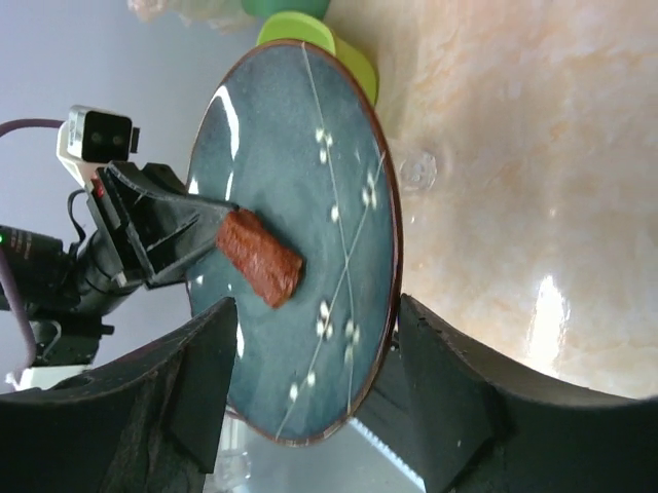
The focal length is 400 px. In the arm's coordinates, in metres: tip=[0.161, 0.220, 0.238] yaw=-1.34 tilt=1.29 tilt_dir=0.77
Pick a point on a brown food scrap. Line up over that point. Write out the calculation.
Brown food scrap: at (270, 267)
Spot straight below the gripper: (373, 303)
Error right in the picture ≈ -0.073 m
Error up in the picture ≈ 0.016 m
Picture right, in the arm's axes = (cos(yaw), sin(yaw)) = (cos(-1.34), sin(-1.34)) = (0.229, -0.973)
Picture up, in the arm's axes = (-sin(yaw), cos(yaw)) = (0.973, 0.229)
Move = error right * picture right + error up * picture up = -0.073 * (0.229, -0.973) + 0.016 * (0.973, 0.229) = (-0.001, 0.075) m
New position = tip + move = (0.161, 0.220) + (-0.001, 0.075) = (0.160, 0.295) m
Distance to move = sqrt((-0.001)^2 + 0.075^2) = 0.075 m
Lined up before moving (within 0.02 m)? 0.075 >= 0.02, so no
